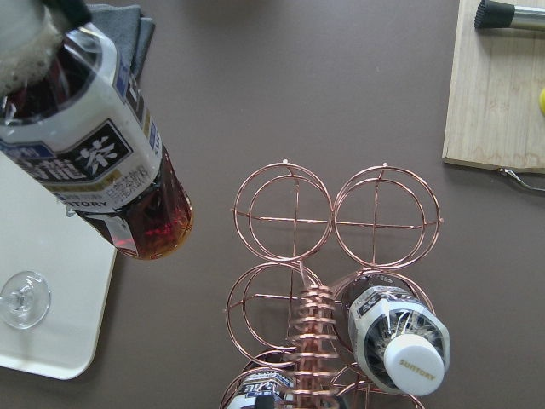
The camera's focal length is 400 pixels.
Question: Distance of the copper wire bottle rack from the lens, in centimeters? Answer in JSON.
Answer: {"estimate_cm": 47.9}

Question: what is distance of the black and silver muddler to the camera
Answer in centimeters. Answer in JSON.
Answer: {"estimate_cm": 45.7}

